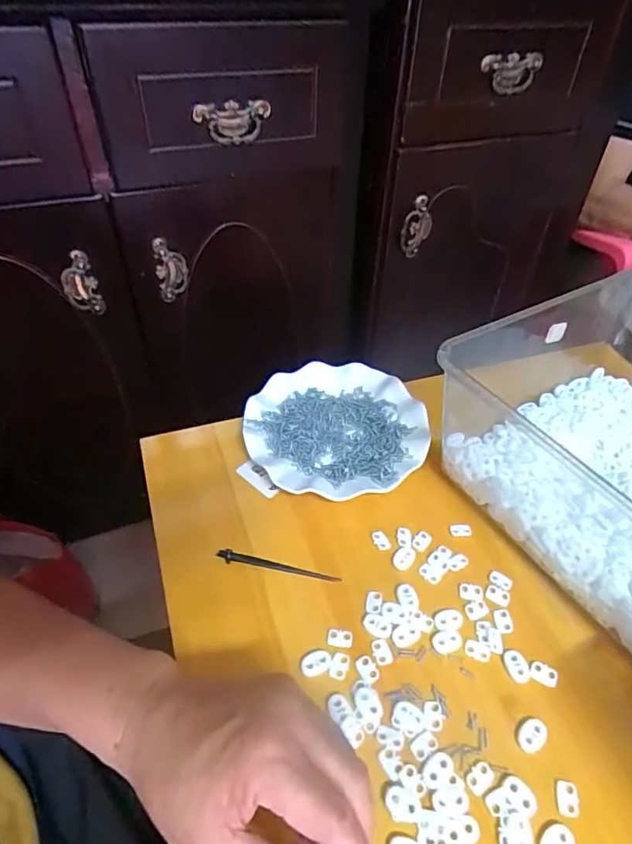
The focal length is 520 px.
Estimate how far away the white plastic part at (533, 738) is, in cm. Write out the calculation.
Opposite edges: (531, 717), (531, 755)
Physical span ≈ 2.6 cm
Apparent span = 755 - 717 = 38 px
Distance = focal length × physical span / apparent span = 520 × 2.6 / 38 = 35.6 cm
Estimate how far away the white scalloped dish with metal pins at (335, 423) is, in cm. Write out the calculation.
Opposite edges: (241, 431), (430, 431)
Physical span ≈ 19.3 cm
Apparent span = 430 - 241 = 189 px
Distance = focal length × physical span / apparent span = 520 × 19.3 / 189 = 53.1 cm
